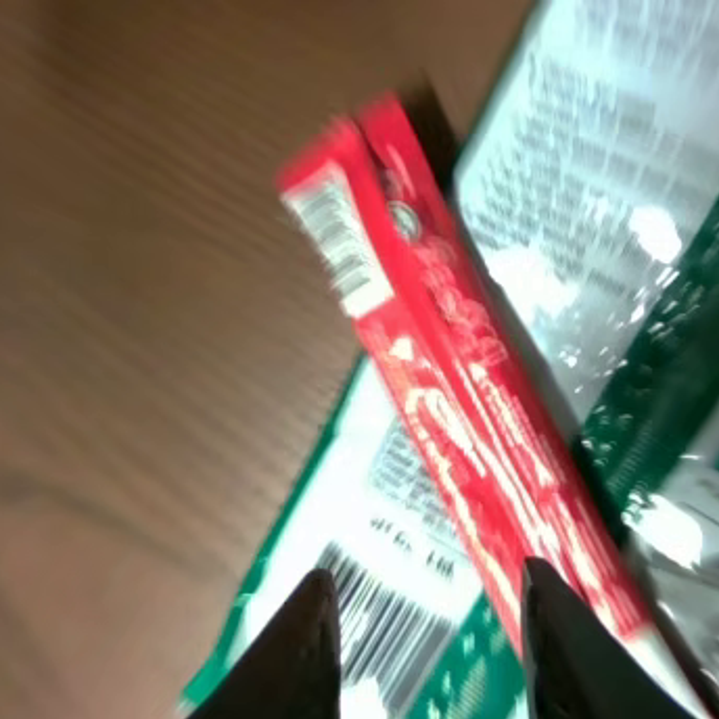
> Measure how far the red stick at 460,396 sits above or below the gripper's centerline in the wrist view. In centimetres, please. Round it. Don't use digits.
One centimetre up.
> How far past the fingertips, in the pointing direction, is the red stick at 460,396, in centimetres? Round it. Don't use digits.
Five centimetres.
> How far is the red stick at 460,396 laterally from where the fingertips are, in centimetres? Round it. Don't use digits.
One centimetre right.
